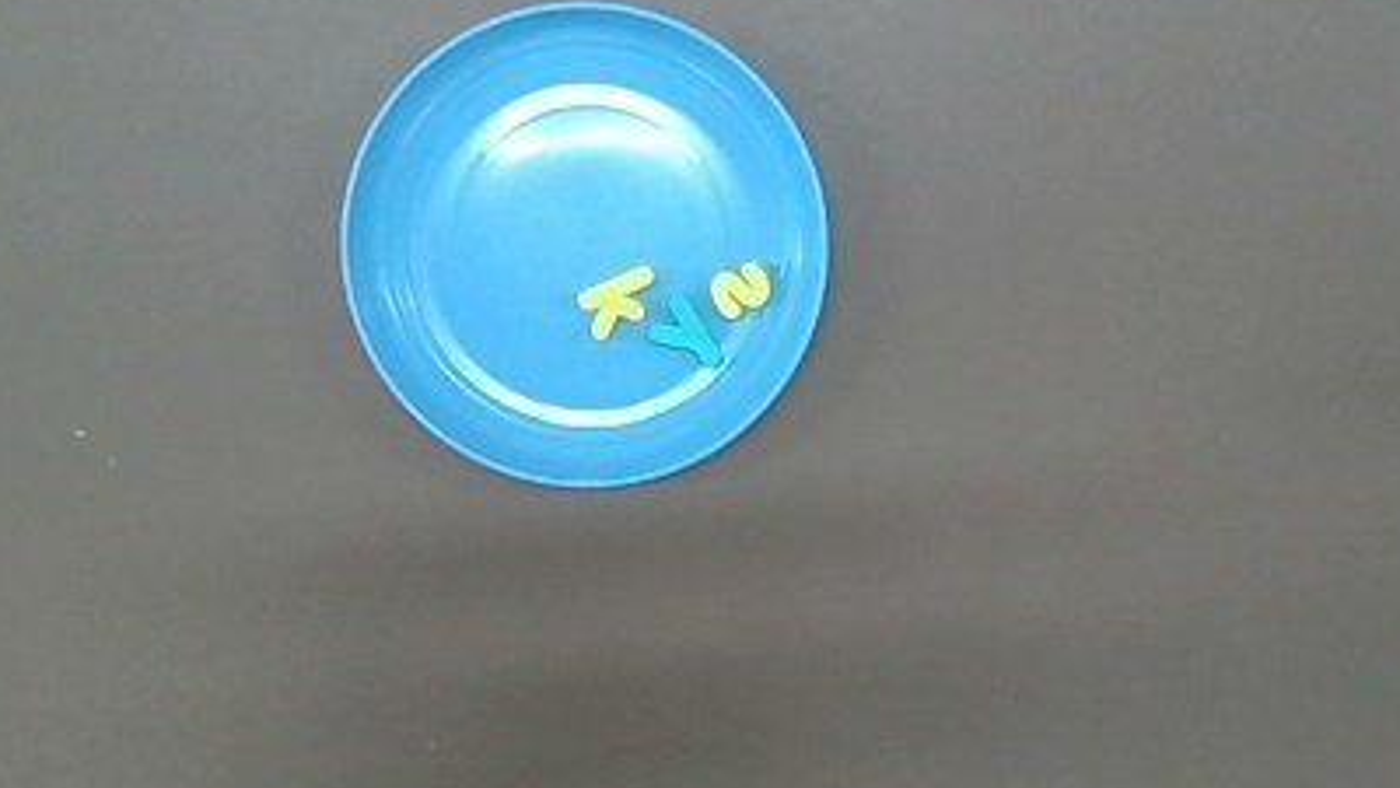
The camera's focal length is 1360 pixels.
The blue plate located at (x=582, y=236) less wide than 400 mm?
Yes
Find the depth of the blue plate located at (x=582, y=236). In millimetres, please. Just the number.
571
